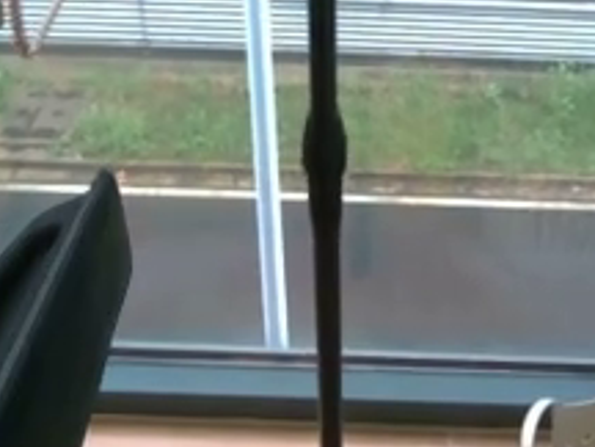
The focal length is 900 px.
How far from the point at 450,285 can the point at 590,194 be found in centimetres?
25.8

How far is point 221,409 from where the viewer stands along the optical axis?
4.836 ft

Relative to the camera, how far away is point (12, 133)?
1.30m

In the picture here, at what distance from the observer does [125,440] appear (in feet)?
4.81

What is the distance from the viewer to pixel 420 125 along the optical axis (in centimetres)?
120.9

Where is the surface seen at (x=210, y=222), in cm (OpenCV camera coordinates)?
(-12.5, -0.2, 135.7)

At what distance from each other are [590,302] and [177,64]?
71.5cm

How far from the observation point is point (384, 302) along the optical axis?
4.585 feet

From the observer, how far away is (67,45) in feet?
3.96

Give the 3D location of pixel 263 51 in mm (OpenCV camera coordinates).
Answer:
(-40, -221, 1167)

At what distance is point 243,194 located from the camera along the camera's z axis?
1.32m

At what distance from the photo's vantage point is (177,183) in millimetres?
1320

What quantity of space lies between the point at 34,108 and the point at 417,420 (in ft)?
2.43

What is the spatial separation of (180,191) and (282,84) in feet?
0.81

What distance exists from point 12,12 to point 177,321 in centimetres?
55.1

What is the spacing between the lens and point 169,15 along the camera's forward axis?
1161mm

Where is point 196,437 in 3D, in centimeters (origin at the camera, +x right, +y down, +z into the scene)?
(-15.9, 34.8, 146.4)

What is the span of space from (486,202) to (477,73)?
0.670ft
